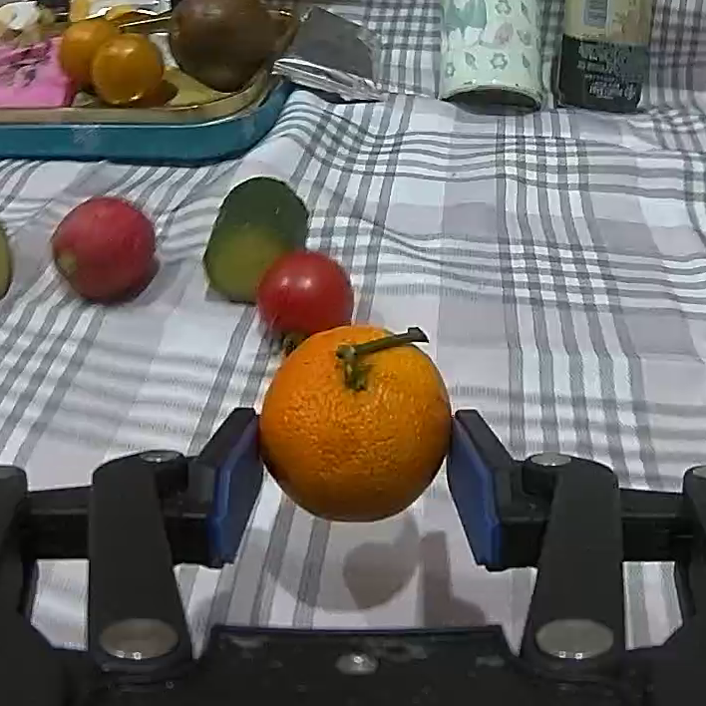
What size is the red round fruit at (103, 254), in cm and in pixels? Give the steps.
Physical size ~ 4.0 cm
Edge pixels: (102, 196), (105, 300)
Size in the image = sqrt((105 - 102)**2 + (300 - 196)**2) = 104 px
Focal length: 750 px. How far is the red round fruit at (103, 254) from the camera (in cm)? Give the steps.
Depth = focal length * physical size / size in the image = 750 * 4.0 / 104 = 28.8 cm
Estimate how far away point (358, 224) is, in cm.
32.7
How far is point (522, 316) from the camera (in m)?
0.279
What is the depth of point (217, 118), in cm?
37.4
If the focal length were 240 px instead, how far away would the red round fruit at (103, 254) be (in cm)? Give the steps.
Depth = focal length * physical size / size in the image = 240 * 4.0 / 104 = 9.2 cm
